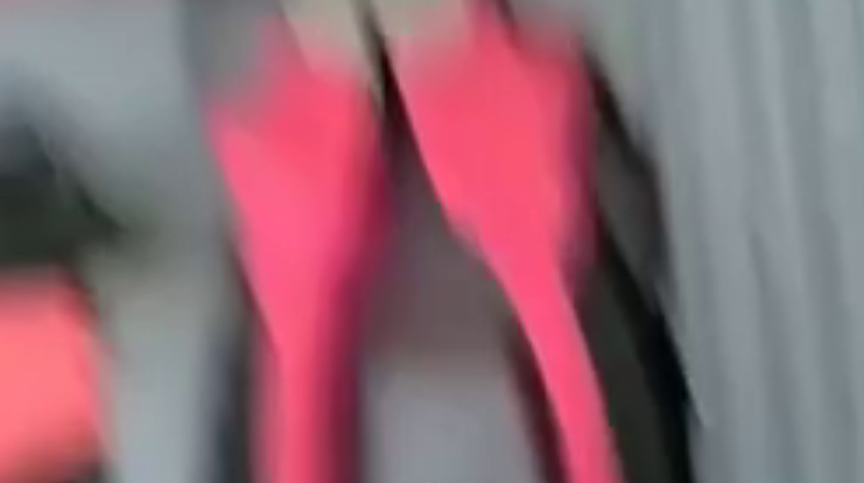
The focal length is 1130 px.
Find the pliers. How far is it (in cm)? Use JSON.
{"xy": [393, 5], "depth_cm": 14.5}
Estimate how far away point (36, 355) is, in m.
0.17
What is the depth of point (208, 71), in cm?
15.4
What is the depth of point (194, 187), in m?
0.16
